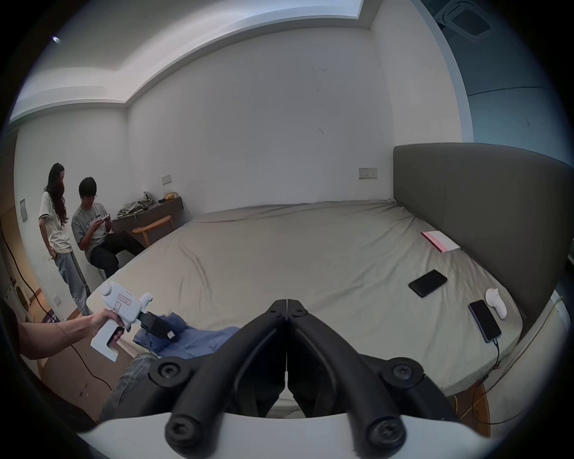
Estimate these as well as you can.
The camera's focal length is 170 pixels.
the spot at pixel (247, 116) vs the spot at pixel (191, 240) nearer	The spot at pixel (191, 240)
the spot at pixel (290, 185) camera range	1.51 meters
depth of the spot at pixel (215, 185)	1.61 meters
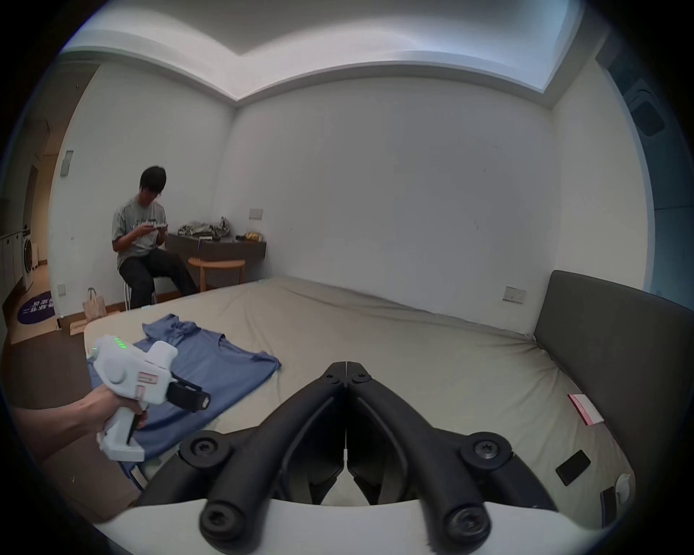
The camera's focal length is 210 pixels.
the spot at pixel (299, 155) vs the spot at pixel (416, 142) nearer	The spot at pixel (416, 142)
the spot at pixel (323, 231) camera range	1.52 meters
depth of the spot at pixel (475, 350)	0.82 meters
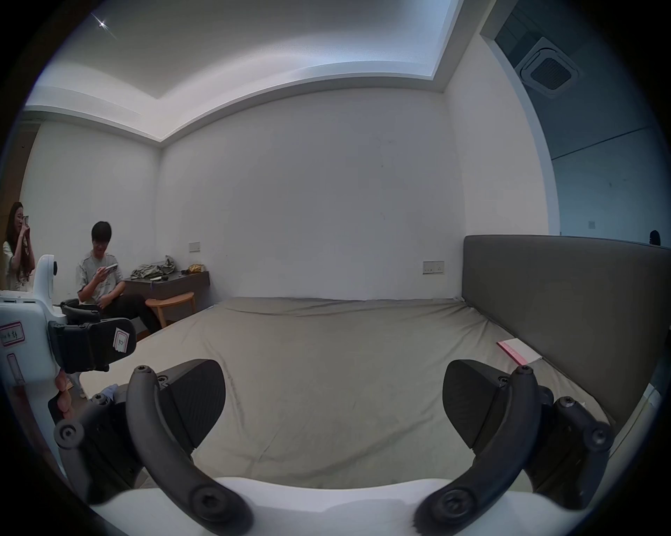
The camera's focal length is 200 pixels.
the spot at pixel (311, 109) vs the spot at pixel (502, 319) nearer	The spot at pixel (502, 319)
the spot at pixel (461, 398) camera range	0.07 meters
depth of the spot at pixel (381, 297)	1.49 meters
